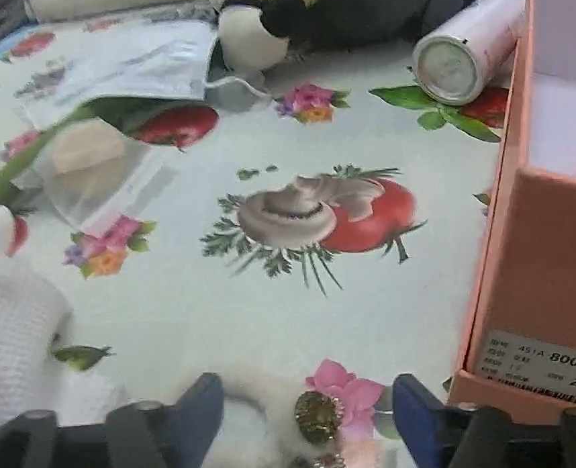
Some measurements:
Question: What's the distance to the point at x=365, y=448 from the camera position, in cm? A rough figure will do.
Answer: Around 18 cm.

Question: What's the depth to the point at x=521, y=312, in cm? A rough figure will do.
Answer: 13 cm.

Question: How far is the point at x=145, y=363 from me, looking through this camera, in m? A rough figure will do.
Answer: Roughly 0.22 m.

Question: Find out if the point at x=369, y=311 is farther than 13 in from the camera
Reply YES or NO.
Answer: NO

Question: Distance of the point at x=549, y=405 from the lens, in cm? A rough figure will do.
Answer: Close to 15 cm.

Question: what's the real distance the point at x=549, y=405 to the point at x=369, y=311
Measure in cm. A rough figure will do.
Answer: About 10 cm, straight-line.

